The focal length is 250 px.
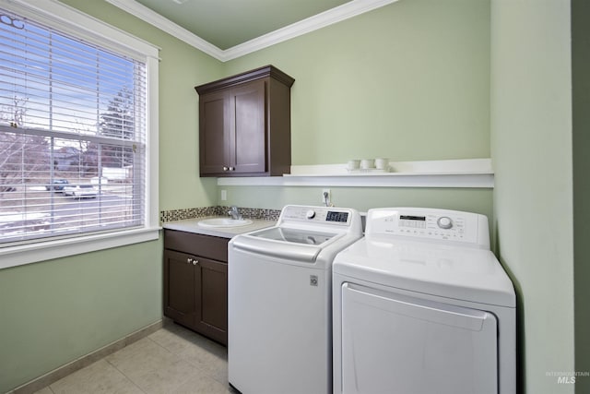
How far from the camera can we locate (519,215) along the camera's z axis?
2.75 feet

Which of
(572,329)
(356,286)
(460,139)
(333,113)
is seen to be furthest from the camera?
(333,113)

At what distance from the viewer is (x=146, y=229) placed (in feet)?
7.01

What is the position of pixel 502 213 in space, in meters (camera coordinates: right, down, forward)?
(0.99, 0.08, 1.18)

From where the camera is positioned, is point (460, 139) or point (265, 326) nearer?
point (265, 326)

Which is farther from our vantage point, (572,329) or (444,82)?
(444,82)

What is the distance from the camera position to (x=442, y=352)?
889mm

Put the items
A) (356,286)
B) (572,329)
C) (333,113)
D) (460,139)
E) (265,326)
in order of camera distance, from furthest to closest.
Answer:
(333,113), (460,139), (265,326), (356,286), (572,329)

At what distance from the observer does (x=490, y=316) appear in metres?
0.82

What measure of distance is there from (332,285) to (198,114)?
2.23 metres

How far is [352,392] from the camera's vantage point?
3.57 ft

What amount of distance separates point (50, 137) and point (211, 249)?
1287 millimetres

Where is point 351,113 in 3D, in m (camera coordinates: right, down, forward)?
(0.47, -0.69, 2.06)

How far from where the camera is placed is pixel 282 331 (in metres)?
1.30

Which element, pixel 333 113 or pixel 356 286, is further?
pixel 333 113

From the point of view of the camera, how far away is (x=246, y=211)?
264 cm

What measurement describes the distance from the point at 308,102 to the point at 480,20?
4.23 feet

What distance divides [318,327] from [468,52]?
1.92 metres

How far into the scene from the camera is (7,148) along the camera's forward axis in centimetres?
148

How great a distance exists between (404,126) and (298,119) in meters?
0.94

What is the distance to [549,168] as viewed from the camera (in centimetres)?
55

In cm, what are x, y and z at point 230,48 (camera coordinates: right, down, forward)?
(-70, -161, 270)

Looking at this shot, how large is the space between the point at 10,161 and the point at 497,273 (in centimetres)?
257
